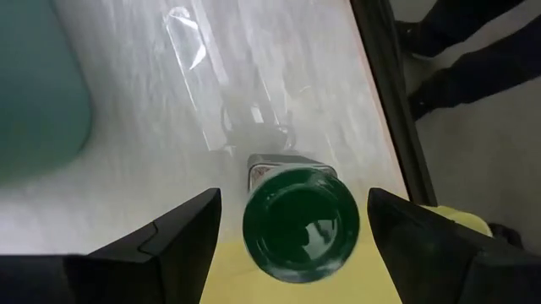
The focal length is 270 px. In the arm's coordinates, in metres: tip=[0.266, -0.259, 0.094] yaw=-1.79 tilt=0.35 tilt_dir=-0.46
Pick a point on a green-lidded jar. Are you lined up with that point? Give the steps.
Green-lidded jar: at (301, 221)
Going straight down, the gripper lands at: (297, 202)
Error right in the image ≈ 0.000 m
Error up in the image ≈ -0.005 m
Image right, in the arm's axes = (cos(yaw), sin(yaw)) = (cos(-1.79), sin(-1.79)) = (-0.217, -0.976)
Image up, in the arm's axes = (-sin(yaw), cos(yaw)) = (0.976, -0.217)
Move = error right × image right + error up × image up = 0.000 × (-0.217, -0.976) + (-0.005) × (0.976, -0.217) = (-0.005, 0.001) m
New position = tip + move = (0.266, -0.259) + (-0.005, 0.001) = (0.261, -0.258) m
Length of the move = √((-0.005)² + 0.001²) = 0.005 m
Lined up (within 0.02 m)? 0.005 < 0.02, so yes
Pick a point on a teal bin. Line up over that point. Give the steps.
Teal bin: at (38, 93)
Going straight down, the gripper lands at: (297, 202)
Error right in the image ≈ -0.168 m
Error up in the image ≈ 0.063 m
Image right, in the arm's axes = (cos(yaw), sin(yaw)) = (cos(-1.79), sin(-1.79)) = (-0.217, -0.976)
Image up, in the arm's axes = (-sin(yaw), cos(yaw)) = (0.976, -0.217)
Move = error right × image right + error up × image up = -0.168 × (-0.217, -0.976) + 0.063 × (0.976, -0.217) = (0.098, 0.150) m
New position = tip + move = (0.266, -0.259) + (0.098, 0.150) = (0.364, -0.109) m
Length of the move = √(0.098² + 0.150²) = 0.179 m
Lined up before moving (within 0.02 m)? 0.179 ≥ 0.02, so no
